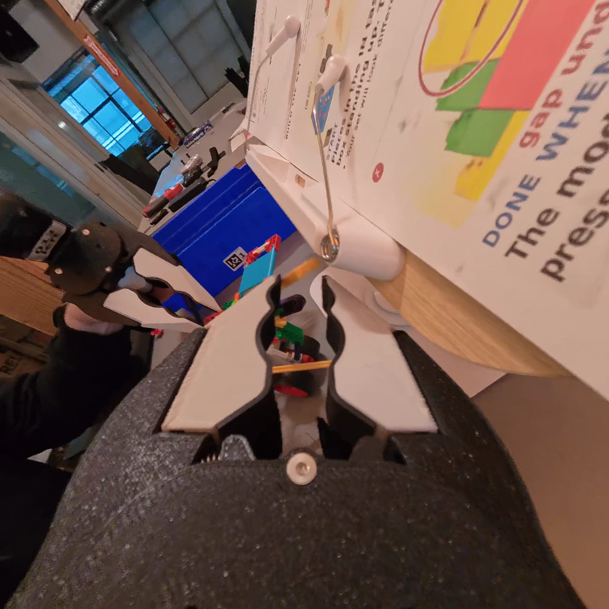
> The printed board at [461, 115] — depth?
Its depth is about 6.6 cm.
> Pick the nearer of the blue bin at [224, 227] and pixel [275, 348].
Should be pixel [275, 348].
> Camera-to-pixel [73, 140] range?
396.3 cm, roughly.
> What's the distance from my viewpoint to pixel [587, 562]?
Depth: 13.0 cm.
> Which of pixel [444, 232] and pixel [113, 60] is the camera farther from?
Pixel [113, 60] is further away.
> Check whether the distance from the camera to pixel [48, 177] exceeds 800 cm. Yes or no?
no
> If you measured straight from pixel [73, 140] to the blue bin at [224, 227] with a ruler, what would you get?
Roughly 552.2 cm.
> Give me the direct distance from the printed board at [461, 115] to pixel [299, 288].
Around 30.9 cm, point to point.
